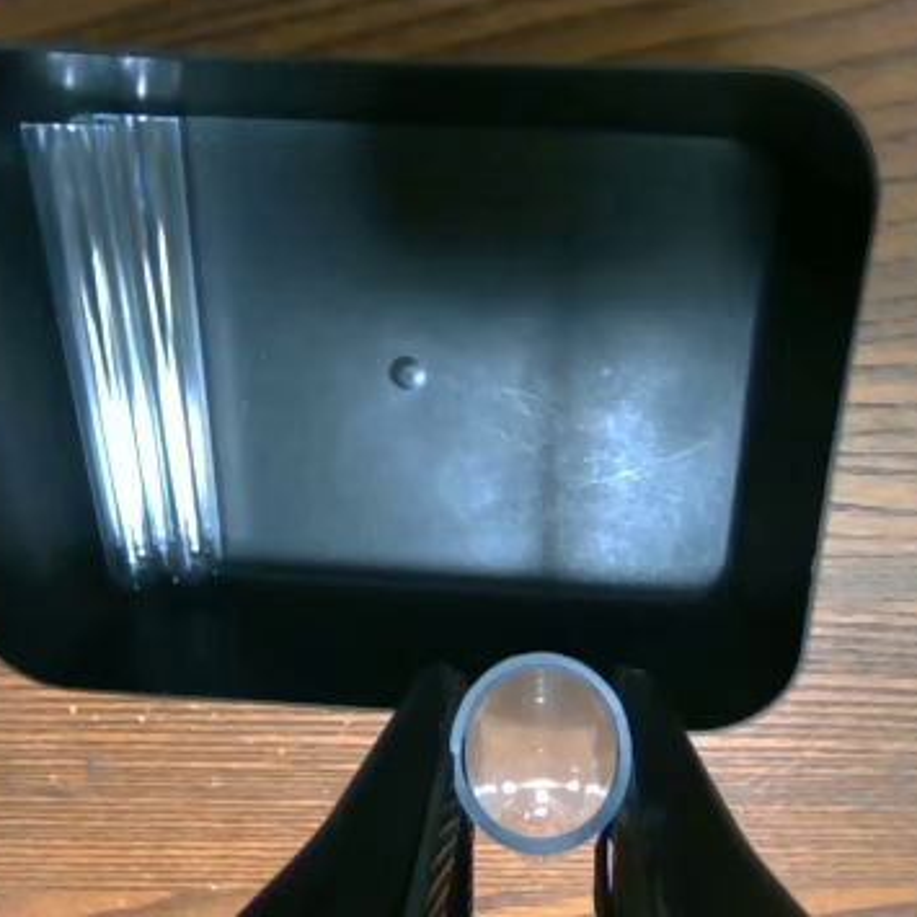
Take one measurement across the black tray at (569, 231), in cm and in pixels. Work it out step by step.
Real span ~ 13.1 cm
Opposite edges: (346, 702), (367, 65)
Span in pixels = sqrt((367 - 346)**2 + (702 - 65)**2) = 637 px
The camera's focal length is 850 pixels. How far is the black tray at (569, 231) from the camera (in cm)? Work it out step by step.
Depth = focal length * real span / span in pixels = 850 * 13.1 / 637 = 17.5 cm
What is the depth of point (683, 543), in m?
0.212
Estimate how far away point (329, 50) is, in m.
0.180
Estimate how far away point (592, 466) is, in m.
0.207
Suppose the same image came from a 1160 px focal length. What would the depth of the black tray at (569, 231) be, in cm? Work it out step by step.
Depth = focal length * real span / span in pixels = 1160 * 13.1 / 637 = 23.9 cm
